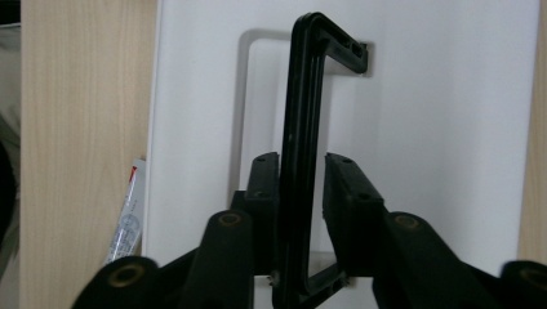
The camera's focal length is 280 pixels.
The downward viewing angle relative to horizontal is 83°.
